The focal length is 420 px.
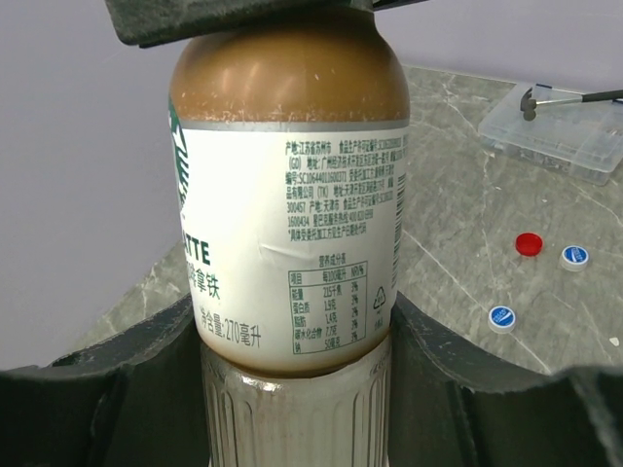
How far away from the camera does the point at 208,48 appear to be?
77mm

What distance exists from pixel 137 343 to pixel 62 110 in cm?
57.6

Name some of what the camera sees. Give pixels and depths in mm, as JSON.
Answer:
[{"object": "amber bottle", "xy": [289, 194], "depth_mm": 76}]

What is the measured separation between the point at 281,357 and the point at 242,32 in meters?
0.063

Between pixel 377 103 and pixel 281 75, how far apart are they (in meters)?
0.018

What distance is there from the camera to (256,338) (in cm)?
8.6

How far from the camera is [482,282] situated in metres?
0.539

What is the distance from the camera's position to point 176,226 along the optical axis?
29.17 inches

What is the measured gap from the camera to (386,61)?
3.20 inches

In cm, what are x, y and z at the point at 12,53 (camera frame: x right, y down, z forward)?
(-34.7, -20.8, 49.3)

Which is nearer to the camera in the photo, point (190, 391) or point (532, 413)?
point (532, 413)

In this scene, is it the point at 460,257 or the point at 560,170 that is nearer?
the point at 460,257

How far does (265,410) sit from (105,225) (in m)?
0.633

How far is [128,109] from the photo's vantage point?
0.613 m

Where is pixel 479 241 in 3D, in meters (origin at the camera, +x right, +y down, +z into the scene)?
(0.235, 0.012, 0.580)

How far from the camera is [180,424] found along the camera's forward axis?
9.4cm

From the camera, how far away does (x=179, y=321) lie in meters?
0.099

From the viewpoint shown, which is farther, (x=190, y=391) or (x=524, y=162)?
(x=524, y=162)
